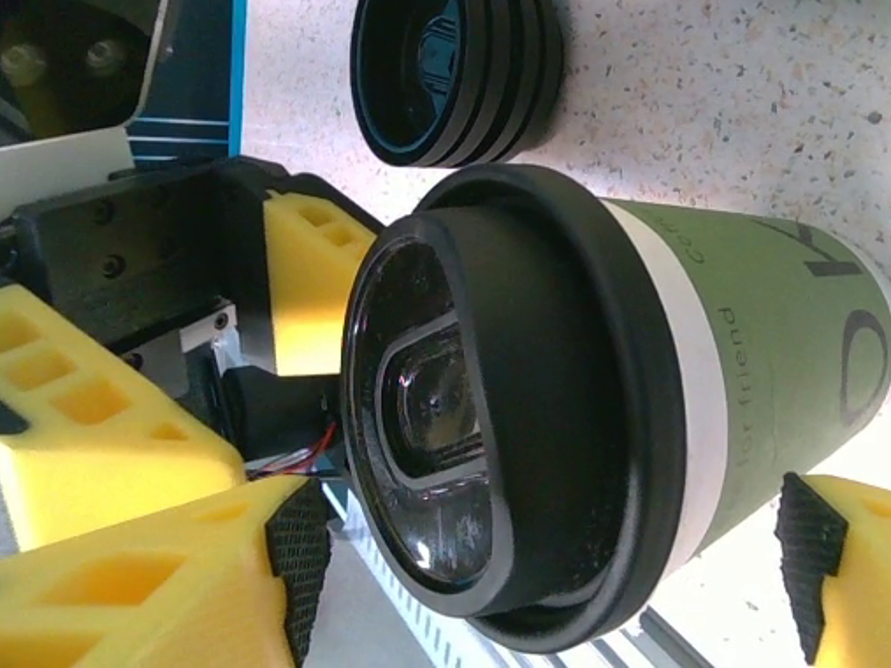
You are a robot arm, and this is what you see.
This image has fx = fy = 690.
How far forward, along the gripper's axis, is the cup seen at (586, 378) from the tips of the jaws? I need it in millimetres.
10

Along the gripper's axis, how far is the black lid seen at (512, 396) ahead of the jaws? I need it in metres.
0.006

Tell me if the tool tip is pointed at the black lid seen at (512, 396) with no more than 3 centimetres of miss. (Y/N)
Y

